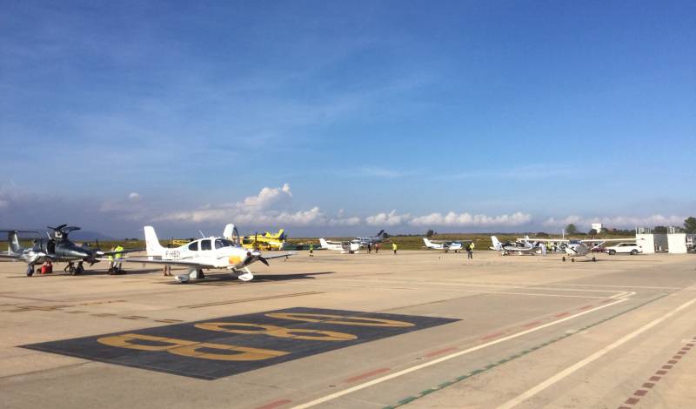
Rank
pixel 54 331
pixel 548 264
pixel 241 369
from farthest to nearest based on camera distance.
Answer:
pixel 548 264, pixel 54 331, pixel 241 369

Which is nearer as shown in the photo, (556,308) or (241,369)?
(241,369)

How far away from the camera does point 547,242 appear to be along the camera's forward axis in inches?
2781

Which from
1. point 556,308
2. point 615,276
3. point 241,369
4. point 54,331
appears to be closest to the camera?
point 241,369

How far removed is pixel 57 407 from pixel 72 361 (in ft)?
9.22

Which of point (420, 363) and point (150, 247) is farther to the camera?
point (150, 247)

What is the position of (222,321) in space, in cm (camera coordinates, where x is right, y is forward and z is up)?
(-332, 1321, -309)

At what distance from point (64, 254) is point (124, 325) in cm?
2286

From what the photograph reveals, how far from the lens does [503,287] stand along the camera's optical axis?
22.4 m

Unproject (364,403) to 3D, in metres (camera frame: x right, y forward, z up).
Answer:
(0.20, 6.35, -2.52)

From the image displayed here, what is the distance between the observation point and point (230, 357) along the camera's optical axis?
9047 millimetres

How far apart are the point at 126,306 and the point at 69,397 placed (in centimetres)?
1037

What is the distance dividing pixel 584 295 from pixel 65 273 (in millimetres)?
31930

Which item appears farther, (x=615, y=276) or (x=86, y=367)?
(x=615, y=276)

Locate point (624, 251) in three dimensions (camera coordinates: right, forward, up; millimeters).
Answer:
(36262, 65750, -6110)

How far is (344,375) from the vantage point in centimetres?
772

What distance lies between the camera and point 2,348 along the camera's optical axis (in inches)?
388

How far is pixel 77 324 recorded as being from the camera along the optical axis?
508 inches

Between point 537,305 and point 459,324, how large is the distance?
4.98m

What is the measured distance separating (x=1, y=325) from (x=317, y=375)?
9.64m

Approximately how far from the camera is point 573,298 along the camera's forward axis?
17.9 metres

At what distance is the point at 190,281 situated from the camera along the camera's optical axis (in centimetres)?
2584

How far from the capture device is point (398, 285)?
23.6 m
